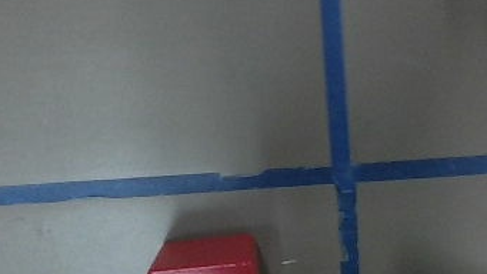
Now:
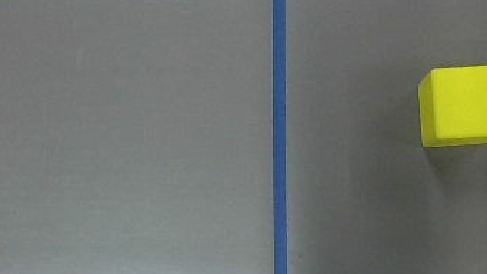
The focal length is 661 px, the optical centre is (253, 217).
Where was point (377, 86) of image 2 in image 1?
out of view
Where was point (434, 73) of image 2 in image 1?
out of view
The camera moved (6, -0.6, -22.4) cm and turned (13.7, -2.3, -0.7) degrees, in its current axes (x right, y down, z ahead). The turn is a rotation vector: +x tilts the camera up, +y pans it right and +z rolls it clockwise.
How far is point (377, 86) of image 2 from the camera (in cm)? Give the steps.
In image 1: out of view, so can't triangulate
Depth ≈ 50.9 cm
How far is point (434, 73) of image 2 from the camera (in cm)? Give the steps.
In image 1: out of view, so can't triangulate
Depth ≈ 45.9 cm
